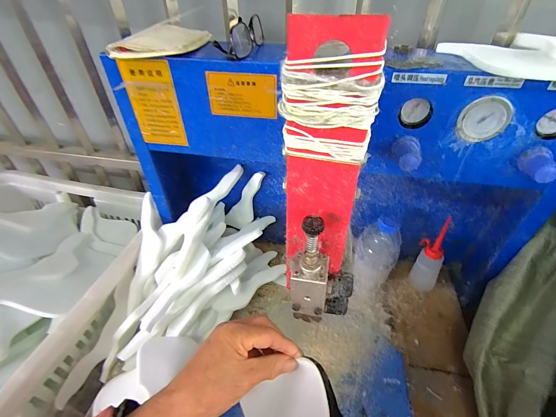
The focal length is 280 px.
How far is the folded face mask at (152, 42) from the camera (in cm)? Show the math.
Edge pixels: (105, 48), (211, 33)
Real span: about 15.6 cm
Apparent span = sqrt((211 - 105)^2 + (48 - 33)^2) = 107 px
Distance from the camera = focal length * real span / apparent span = 280 * 15.6 / 107 = 40.8 cm
